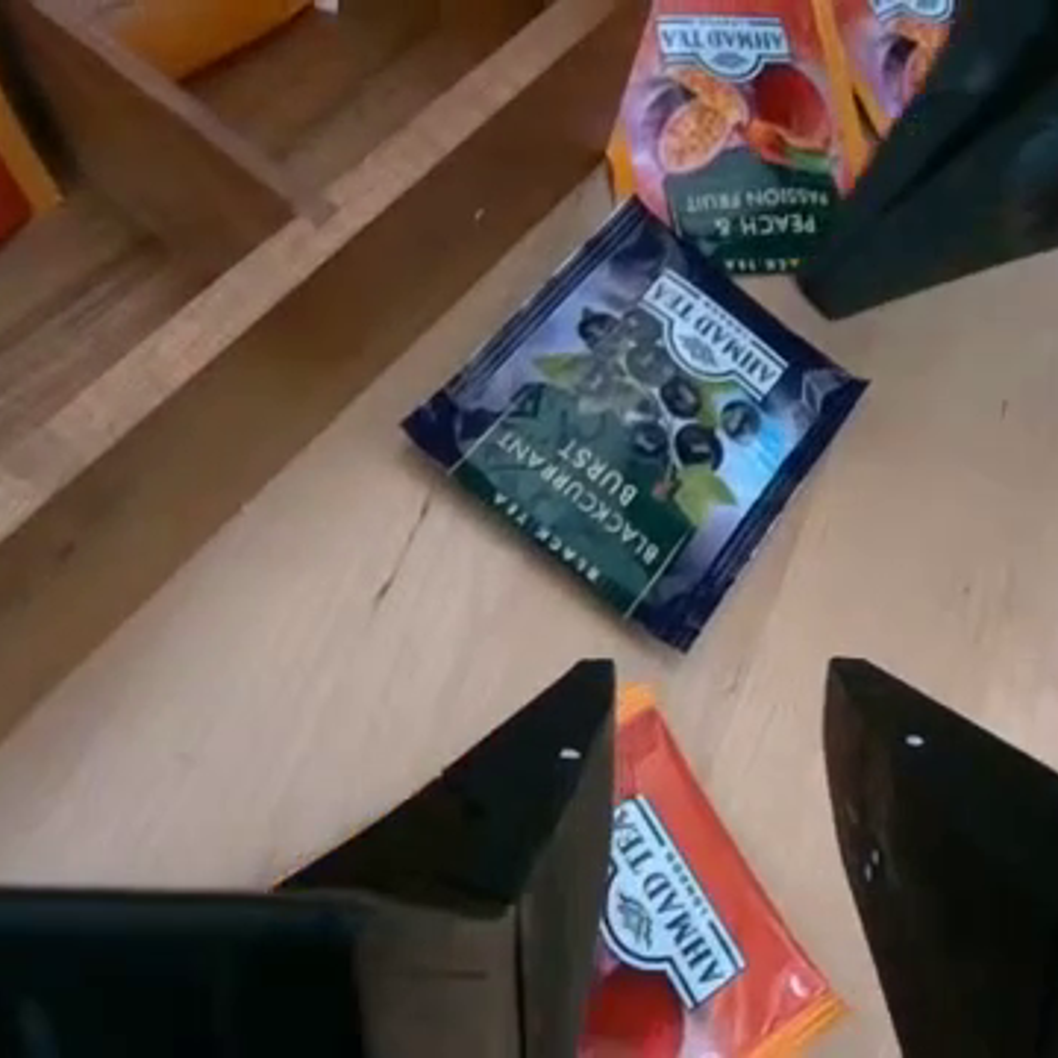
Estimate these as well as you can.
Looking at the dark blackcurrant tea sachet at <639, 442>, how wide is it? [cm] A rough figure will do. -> About 6 cm
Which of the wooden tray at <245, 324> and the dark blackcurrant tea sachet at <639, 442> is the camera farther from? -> The dark blackcurrant tea sachet
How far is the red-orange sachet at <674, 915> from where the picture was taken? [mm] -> About 153 mm
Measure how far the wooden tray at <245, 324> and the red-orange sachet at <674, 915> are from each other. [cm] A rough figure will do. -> About 11 cm
